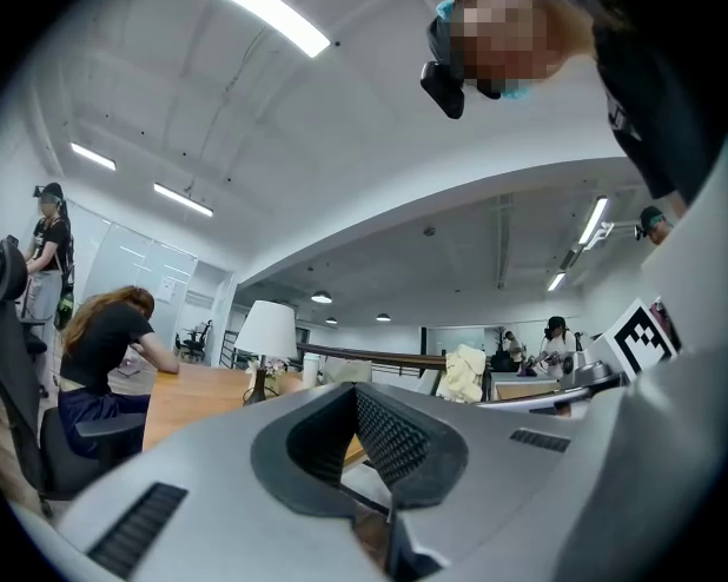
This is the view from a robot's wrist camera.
depth of the spot at pixel (397,245)
No need to be exact. 12 ft.
Going by depth from the camera, is the spot at pixel (481,369) the nearer one relative to the lamp at (267,334)? Answer yes or no. No.
Identify the one closer to the camera: the spot at pixel (239,286) or the spot at pixel (471,381). The spot at pixel (471,381).
Looking at this photo, is the spot at pixel (285,194) farther from the camera than the spot at pixel (251,259)? Answer yes or no. No.
Report the point-to-point distance between the spot at pixel (471,381) and the lamp at (267,334). No need to be exact. 3 ft.
The spot at pixel (480,377) is less than 6 ft from camera, true? Answer yes or no. Yes.
What's the as-the-crow-flies distance from the spot at pixel (239,286) to the spot at pixel (480,377)? No need to be exact. 16 ft.
If I drew a straight line from the spot at pixel (285,194) to the spot at pixel (397,245), how long would it be? No need to be exact. 8 ft.
